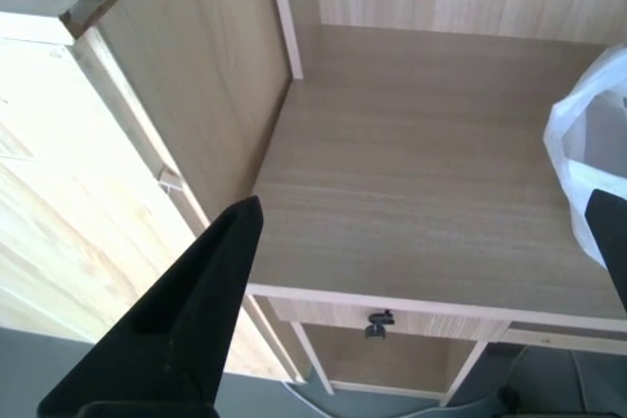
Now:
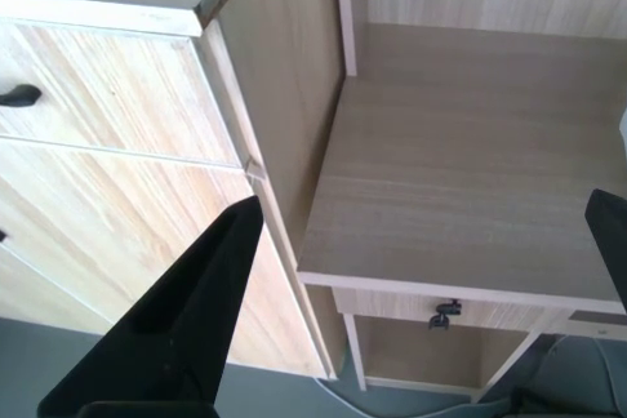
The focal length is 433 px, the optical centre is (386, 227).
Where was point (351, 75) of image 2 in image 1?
[298, 78]
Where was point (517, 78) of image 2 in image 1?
[468, 81]
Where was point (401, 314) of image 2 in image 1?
[343, 322]
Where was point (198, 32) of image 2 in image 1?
[70, 41]
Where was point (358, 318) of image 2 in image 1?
[305, 325]
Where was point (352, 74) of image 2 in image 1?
[299, 77]
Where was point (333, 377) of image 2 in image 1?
[300, 381]
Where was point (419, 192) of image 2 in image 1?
[356, 199]
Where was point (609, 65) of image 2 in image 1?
[562, 68]
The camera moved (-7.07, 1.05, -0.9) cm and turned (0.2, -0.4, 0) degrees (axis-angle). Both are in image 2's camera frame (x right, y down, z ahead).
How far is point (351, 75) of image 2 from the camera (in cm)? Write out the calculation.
Same point in image 1: (298, 78)
Lens distortion: small
Without the rotation = (298, 78) rotated by (-0.2, 0.4, 0) degrees = (301, 80)
Disparity in x = 301 - 351 = -50 px
Pixels from centre = 301 - 386 = -85 px
Depth = (focal length * move right - pixels from centre * move ahead) / disparity = (433 * (-7.07) - (-85) * (-0.9)) / (-50) = (-3061.31 - 76.5) / (-50) = -3137.81 / (-50) = 62.8 cm
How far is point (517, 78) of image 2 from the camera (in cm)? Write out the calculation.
Same point in image 1: (468, 81)
Lens distortion: small
Without the rotation = (468, 81) rotated by (-0.2, 0.4, 0) degrees = (471, 82)
Disparity in x = 471 - 517 = -46 px
Pixels from centre = 471 - 386 = 85 px
Depth = (focal length * move right - pixels from centre * move ahead) / disparity = (433 * (-7.07) - 85 * (-0.9)) / (-46) = (-3061.31 - (-76.5)) / (-46) = -2984.81 / (-46) = 64.9 cm
